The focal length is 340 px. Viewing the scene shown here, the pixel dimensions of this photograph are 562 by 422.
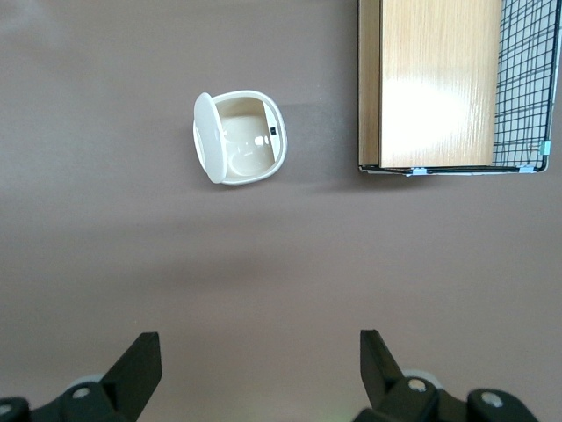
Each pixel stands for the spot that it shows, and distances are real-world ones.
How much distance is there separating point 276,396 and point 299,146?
509mm

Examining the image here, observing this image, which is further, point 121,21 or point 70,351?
point 70,351

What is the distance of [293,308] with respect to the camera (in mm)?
666

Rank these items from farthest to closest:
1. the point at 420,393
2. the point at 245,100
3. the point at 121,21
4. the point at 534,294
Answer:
the point at 534,294 > the point at 121,21 > the point at 245,100 > the point at 420,393

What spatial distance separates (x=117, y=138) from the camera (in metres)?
0.623

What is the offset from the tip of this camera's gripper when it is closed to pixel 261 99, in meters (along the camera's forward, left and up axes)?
(0.329, 0.024, 0.214)

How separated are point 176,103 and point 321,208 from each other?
0.330 metres

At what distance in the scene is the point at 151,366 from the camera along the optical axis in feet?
0.428

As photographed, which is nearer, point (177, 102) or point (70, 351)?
point (177, 102)

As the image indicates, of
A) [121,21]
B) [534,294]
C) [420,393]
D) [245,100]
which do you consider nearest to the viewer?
[420,393]

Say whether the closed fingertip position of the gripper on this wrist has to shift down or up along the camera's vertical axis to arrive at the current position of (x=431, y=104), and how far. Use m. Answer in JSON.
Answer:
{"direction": "up", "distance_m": 0.199}

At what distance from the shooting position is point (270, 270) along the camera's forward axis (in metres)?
0.656

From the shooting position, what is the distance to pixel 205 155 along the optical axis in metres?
0.481

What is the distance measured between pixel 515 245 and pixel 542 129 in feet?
1.131

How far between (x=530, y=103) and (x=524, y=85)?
0.026m

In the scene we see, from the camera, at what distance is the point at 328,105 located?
2.006ft

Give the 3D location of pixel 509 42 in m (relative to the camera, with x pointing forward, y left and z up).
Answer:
(0.430, -0.289, 0.217)

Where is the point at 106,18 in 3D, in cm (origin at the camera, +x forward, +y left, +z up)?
(59.4, 31.6, 34.3)

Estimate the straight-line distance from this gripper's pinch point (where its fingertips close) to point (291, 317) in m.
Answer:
0.538

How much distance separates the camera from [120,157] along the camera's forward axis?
628 millimetres

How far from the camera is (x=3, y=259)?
0.657 meters

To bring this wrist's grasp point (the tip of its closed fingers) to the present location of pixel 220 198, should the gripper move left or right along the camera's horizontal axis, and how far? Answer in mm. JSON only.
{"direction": "left", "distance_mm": 111}

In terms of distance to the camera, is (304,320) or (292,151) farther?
(304,320)

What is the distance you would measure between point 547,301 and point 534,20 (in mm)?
531

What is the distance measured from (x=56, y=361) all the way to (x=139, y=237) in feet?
1.052

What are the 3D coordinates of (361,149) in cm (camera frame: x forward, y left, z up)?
(60.9, -13.8, 11.1)

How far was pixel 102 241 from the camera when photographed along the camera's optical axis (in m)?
0.651
